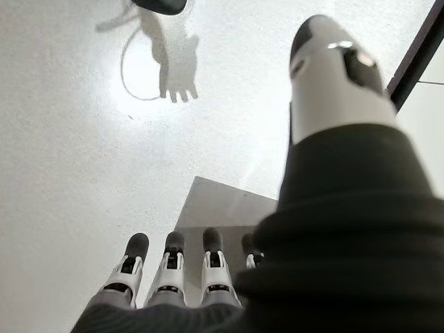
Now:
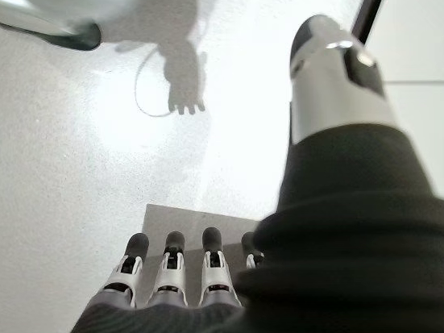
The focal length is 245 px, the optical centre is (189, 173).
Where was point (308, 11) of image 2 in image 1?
[391, 6]
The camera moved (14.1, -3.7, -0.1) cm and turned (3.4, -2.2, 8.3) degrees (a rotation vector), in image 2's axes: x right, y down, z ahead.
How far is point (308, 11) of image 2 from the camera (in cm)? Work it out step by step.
Match in image 1: (391, 6)
Lens distortion: small
With the camera's turn undone = (391, 6) rotated by (-3.4, 2.2, -8.3) degrees = (373, -5)
Shift in x = 373 - 308 = 65 px
Pixels from centre = 373 - 189 = 184 px
Depth = (focal length * move right - pixels from centre * move ahead) / shift = (245 * 14.1 - 184 * (-0.1)) / 65 = (3454.5 - (-18.4)) / 65 = 3472.9 / 65 = 53.4 cm
